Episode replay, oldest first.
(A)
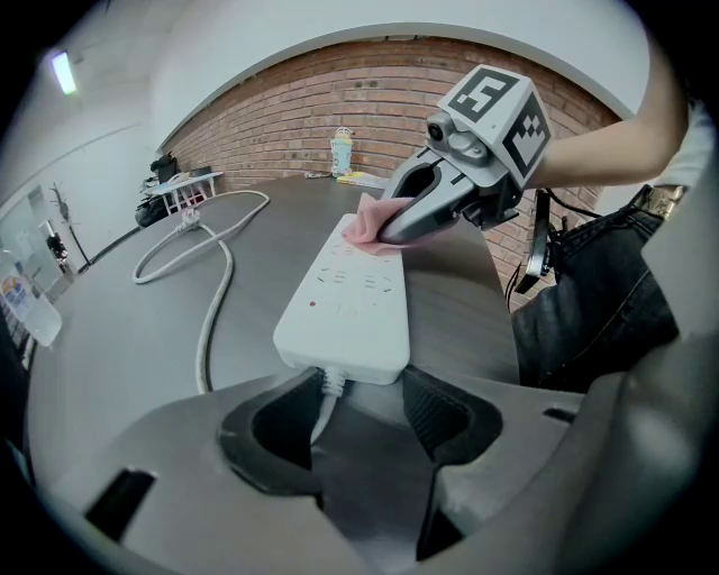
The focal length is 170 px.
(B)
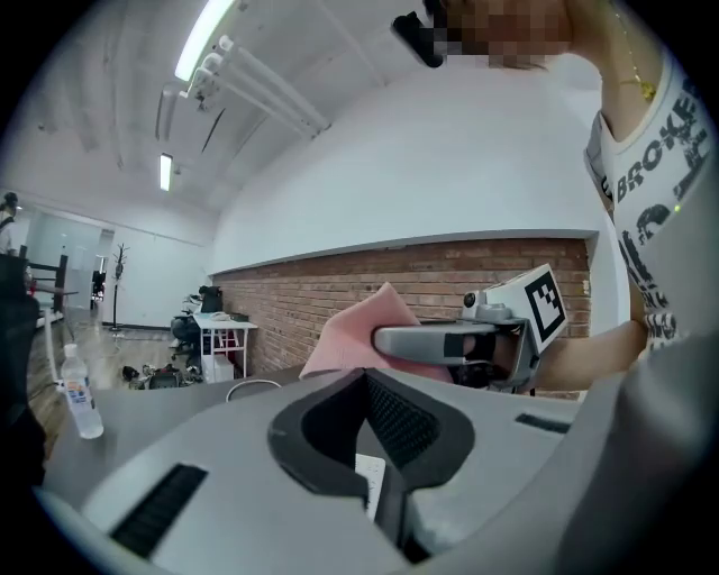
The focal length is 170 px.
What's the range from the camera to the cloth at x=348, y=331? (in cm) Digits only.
14.6
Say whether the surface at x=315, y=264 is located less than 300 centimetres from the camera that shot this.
Yep.
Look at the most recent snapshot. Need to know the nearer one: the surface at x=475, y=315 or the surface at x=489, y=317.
surface at x=489, y=317
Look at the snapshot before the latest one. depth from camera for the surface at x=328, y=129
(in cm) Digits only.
70.2
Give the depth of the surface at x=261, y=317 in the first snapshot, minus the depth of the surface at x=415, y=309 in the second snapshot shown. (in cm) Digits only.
-74.5
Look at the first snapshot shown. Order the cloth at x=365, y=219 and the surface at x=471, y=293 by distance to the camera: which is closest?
cloth at x=365, y=219
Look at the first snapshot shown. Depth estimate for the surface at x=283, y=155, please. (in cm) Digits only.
89.3
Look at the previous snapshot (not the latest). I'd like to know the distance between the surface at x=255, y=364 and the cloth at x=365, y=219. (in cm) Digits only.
15.0
